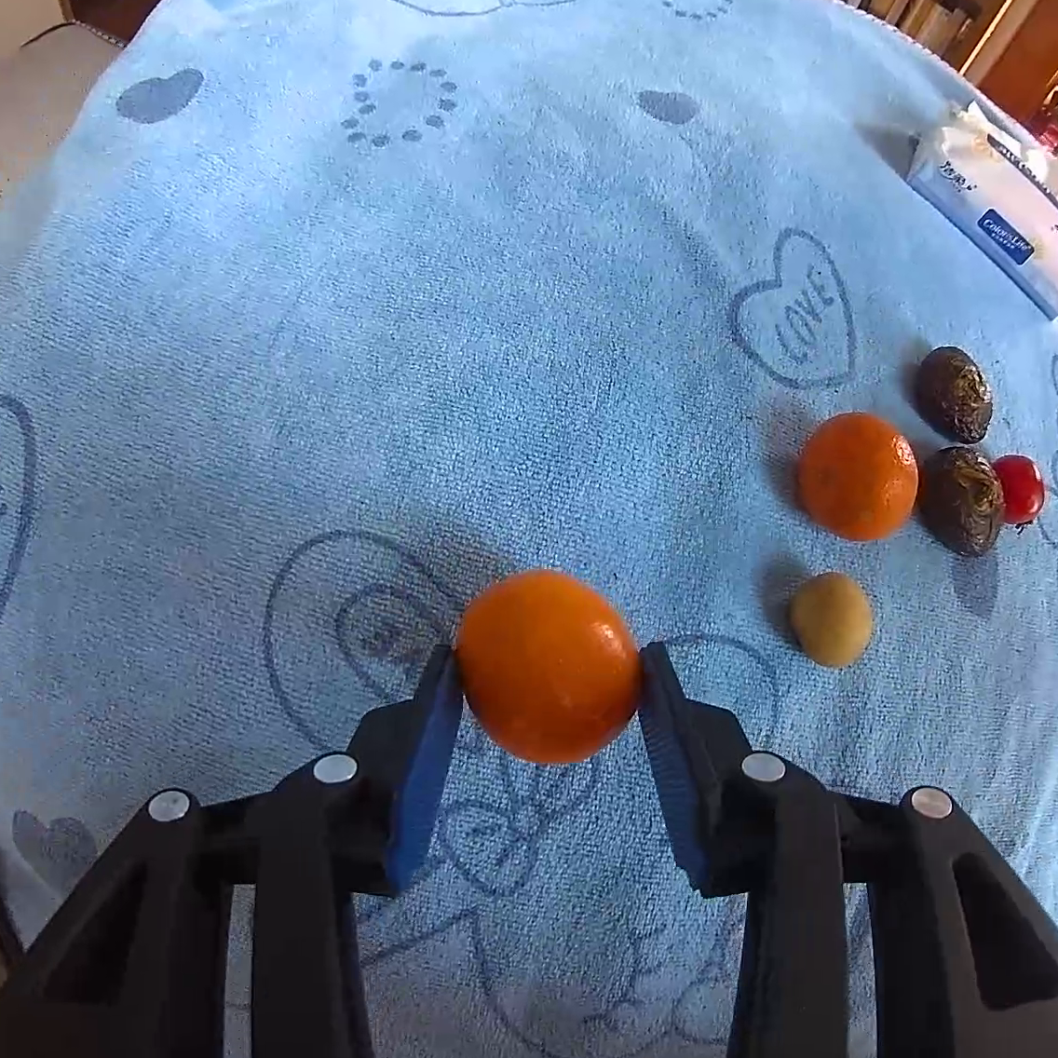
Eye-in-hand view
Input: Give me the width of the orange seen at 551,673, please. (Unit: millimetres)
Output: About 36 millimetres.
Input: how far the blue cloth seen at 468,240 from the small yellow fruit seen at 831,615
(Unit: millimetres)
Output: Straight line: 166 millimetres.
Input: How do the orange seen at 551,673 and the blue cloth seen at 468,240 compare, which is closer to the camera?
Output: The orange.
